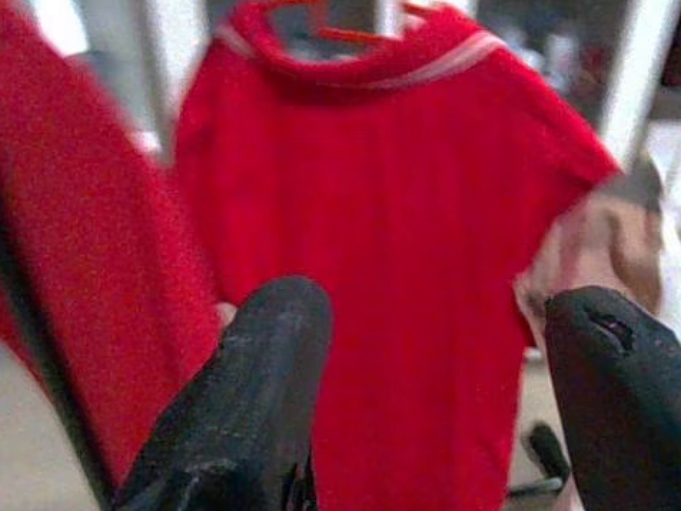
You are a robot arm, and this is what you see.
Question: Work out how far the spot at (391, 311) is from the camera's viewpoint.
Answer: About 0.481 metres

Question: Work out how far the spot at (265, 123) is from the camera's viewpoint.
Answer: About 0.460 metres

Question: Work out how far the spot at (339, 78) is from the camera's viewpoint.
Answer: About 0.398 metres

Question: Work out how far the spot at (577, 372) is from the camera's viewpoint.
Answer: About 0.082 metres

Question: Work out how far the spot at (478, 294) is from the camera's viewpoint.
Answer: About 0.435 metres

